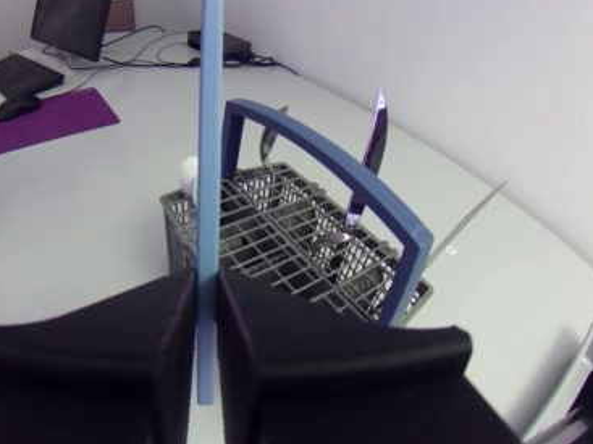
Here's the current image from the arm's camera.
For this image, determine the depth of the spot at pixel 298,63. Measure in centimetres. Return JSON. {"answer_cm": 102.0}
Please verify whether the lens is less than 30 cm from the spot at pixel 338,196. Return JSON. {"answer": false}
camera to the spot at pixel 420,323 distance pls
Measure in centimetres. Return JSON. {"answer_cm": 41.3}
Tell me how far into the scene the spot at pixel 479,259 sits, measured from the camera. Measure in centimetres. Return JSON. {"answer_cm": 51.7}
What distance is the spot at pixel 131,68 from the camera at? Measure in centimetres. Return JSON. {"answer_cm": 92.9}
